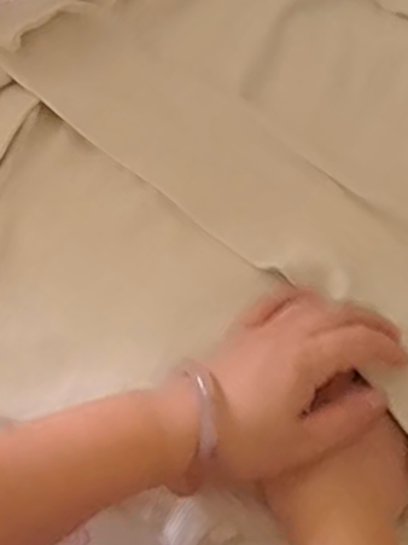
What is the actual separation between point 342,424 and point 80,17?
34.5 centimetres

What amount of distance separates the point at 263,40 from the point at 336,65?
0.058m

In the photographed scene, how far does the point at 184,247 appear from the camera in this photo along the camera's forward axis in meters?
0.516

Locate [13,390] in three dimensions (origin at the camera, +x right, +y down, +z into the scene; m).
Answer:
(-0.110, 0.068, 0.457)

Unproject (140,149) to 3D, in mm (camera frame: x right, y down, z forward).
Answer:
(-44, -87, 547)

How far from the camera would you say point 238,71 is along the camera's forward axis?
0.570 metres

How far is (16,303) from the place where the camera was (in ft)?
1.618

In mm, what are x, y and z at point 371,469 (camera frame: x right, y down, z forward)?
(89, 104, 420)

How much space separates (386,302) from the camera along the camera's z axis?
0.484 m

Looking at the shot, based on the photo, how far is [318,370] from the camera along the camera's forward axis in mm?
409

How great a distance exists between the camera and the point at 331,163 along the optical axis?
536 mm

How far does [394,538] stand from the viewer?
1.332 ft

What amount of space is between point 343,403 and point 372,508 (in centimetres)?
5.5

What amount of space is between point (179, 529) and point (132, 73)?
1.033 ft

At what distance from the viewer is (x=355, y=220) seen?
511 mm

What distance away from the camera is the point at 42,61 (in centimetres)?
55.1
